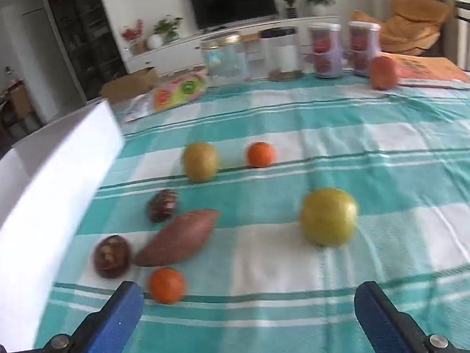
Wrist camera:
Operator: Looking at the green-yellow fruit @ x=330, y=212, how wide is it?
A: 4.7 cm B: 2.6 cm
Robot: A
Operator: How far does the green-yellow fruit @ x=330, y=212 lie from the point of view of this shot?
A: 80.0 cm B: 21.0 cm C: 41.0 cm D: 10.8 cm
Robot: B
